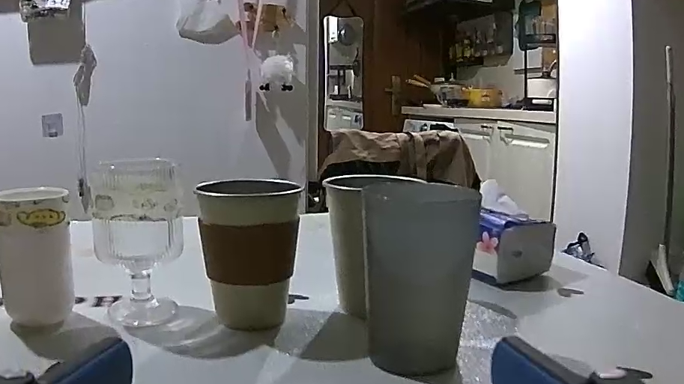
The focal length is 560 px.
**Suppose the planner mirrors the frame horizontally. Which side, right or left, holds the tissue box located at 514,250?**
Left

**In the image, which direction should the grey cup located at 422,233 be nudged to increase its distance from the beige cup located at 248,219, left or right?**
Right

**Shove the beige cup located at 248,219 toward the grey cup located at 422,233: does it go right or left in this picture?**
Right

